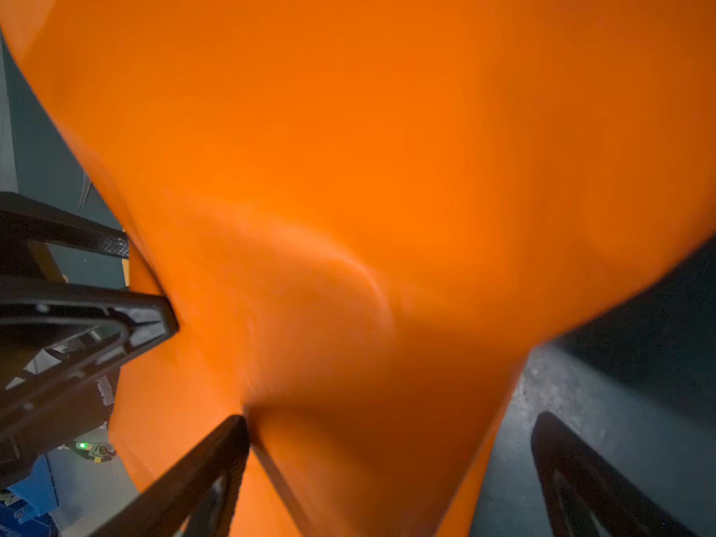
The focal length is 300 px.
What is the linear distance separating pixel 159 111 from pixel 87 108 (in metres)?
0.029

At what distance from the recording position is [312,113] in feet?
0.204

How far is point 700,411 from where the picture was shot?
9.3 centimetres

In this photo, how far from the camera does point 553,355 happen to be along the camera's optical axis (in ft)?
0.382

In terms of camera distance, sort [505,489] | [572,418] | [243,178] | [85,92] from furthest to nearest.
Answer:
[505,489] > [572,418] > [85,92] > [243,178]

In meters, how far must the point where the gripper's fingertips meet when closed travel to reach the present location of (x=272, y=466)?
0.036

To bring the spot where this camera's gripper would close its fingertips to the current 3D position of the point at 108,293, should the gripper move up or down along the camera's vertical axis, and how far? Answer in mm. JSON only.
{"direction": "up", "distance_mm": 40}

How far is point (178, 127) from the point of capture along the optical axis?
0.077m

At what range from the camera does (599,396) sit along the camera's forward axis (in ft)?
0.360

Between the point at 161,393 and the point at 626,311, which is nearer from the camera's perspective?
the point at 626,311

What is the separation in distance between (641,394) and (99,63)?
0.659 feet

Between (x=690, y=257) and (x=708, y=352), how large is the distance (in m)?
0.031

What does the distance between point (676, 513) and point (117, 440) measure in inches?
9.14

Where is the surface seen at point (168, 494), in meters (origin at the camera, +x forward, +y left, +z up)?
(0.065, 0.037, -0.042)

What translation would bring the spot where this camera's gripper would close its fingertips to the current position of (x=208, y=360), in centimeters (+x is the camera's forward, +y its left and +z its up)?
(1.7, 6.0, 1.8)

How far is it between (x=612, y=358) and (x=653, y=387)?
0.049ft

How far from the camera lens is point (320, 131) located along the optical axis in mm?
61

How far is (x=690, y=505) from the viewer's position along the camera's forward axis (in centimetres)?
9.9

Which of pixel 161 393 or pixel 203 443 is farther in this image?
pixel 161 393

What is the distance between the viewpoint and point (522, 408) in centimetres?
12.7

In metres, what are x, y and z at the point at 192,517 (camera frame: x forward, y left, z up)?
(0.071, 0.036, -0.051)

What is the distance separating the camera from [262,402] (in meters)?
0.099

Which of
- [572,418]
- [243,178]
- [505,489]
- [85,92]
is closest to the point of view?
[243,178]

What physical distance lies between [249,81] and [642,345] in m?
0.146

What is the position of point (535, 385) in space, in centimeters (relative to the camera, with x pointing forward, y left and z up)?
(12.2, -7.6, -4.7)

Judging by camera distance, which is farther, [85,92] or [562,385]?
[562,385]

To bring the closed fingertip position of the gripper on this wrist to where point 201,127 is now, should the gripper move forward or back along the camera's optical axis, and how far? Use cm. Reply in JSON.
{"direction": "back", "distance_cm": 2.1}
